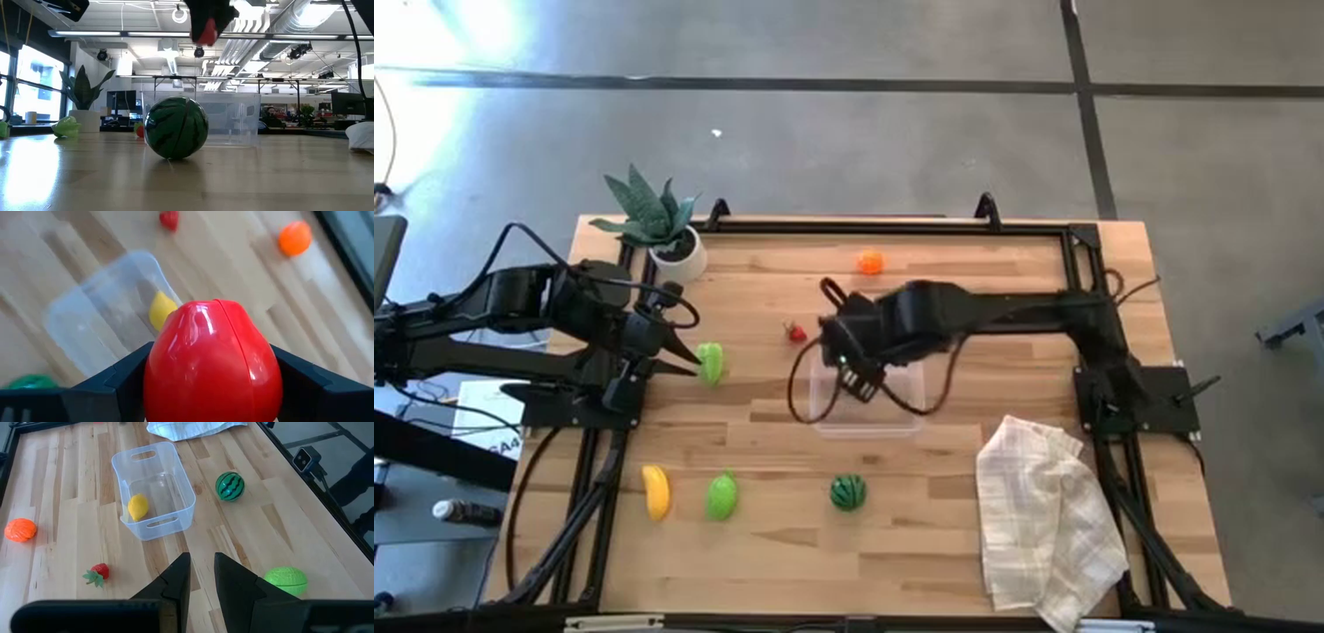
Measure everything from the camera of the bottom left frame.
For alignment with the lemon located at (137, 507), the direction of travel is left.
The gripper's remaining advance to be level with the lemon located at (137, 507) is 29 cm.
